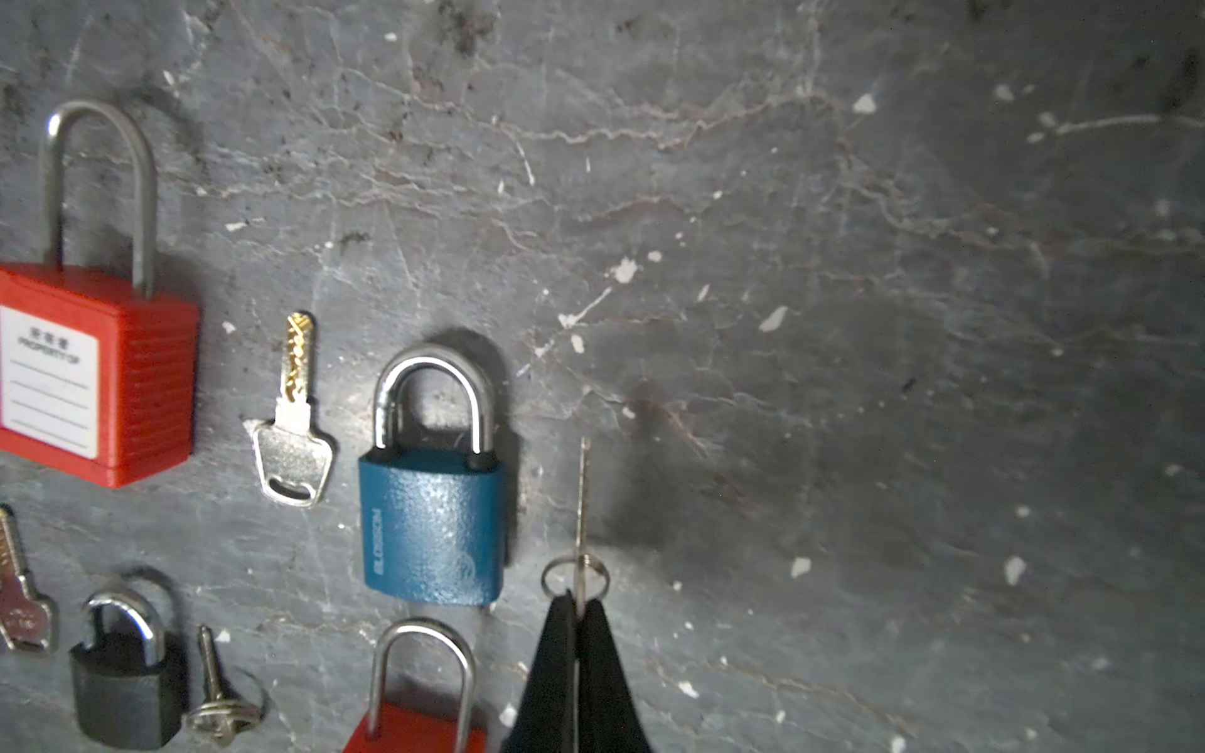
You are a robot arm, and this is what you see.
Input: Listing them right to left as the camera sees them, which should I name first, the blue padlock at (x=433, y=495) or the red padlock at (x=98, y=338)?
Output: the blue padlock
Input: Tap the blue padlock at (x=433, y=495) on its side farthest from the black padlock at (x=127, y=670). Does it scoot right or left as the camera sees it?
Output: left
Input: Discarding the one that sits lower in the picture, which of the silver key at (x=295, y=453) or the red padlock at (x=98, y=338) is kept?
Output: the red padlock
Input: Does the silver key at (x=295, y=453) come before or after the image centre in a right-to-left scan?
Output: after
